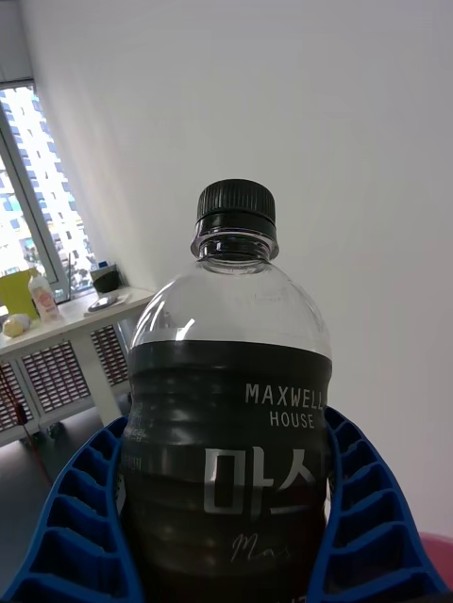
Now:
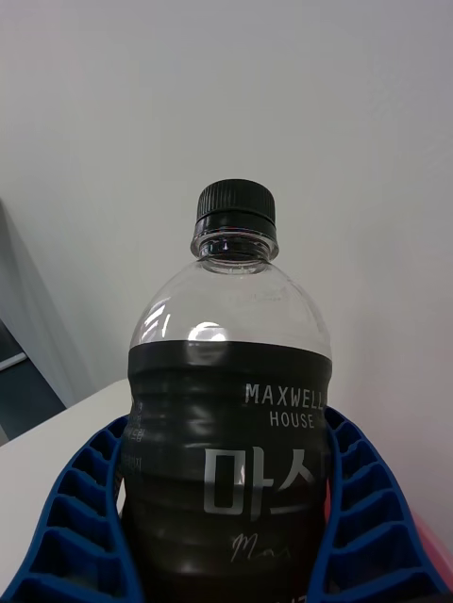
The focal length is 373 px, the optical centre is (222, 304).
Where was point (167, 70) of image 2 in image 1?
[305, 220]
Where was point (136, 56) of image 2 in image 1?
[280, 210]
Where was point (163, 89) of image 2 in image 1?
[303, 232]
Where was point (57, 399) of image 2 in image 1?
hidden
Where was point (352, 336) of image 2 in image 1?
out of view
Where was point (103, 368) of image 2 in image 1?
hidden
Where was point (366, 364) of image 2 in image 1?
out of view
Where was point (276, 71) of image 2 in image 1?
[394, 227]
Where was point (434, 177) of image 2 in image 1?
out of view
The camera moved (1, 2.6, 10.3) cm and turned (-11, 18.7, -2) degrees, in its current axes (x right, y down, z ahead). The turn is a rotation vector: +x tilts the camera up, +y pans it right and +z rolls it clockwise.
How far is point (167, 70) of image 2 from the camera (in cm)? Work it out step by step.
In image 1: (305, 220)
Lens distortion: too large to triangulate
Estimated depth ≈ 33.5 cm
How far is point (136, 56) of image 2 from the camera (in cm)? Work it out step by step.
In image 1: (280, 210)
Lens distortion: too large to triangulate
Estimated depth ≈ 36.2 cm
